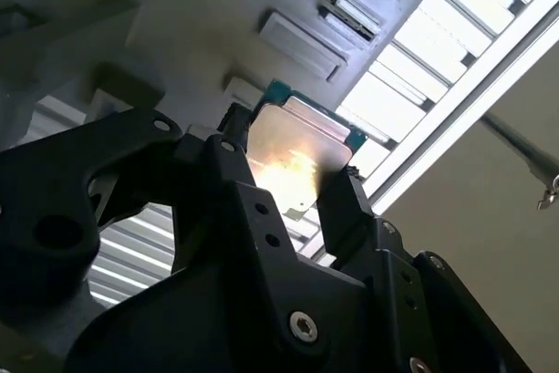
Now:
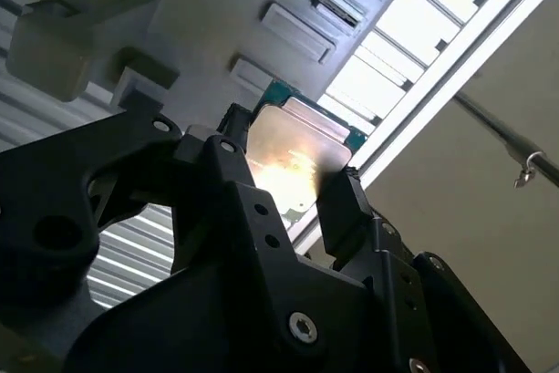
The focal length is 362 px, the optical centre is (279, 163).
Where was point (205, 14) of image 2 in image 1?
[193, 24]
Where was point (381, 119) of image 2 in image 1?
[397, 143]
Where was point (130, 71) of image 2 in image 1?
[103, 94]
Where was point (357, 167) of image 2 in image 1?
[369, 195]
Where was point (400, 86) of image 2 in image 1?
[420, 105]
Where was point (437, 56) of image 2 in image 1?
[463, 73]
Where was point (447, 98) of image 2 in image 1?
[473, 119]
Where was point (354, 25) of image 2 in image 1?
[370, 38]
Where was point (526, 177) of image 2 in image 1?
[551, 198]
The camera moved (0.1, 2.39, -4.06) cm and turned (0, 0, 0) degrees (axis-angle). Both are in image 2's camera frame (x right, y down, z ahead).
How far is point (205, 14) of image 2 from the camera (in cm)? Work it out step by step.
Match in image 1: (193, 24)
Lens distortion: small
Without the rotation = (193, 24) rotated by (0, 0, 0) degrees = (193, 24)
Disparity in x = 193 − 205 = -12 px
Pixels from centre = 193 − 279 = -86 px
Depth = (focal length × move right − pixels from centre × move ahead) ÷ disparity = (362 × 0.1 − (-86) × (-4.06)) ÷ (-12) = (36.2 − 349.16) ÷ (-12) = -312.96 ÷ (-12) = 26.1 cm
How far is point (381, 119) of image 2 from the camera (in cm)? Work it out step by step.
Match in image 1: (397, 143)
Lens distortion: small
Without the rotation = (397, 143) rotated by (0, 0, 0) degrees = (397, 143)
Disparity in y = 143 − 119 = 24 px
Pixels from centre = 143 − 163 = -20 px
Depth = (focal length × move down − pixels from centre × move ahead) ÷ disparity = (362 × 2.39 − (-20) × (-4.06)) ÷ 24 = (865.18 − 81.2) ÷ 24 = 783.98 ÷ 24 = 32.7 cm
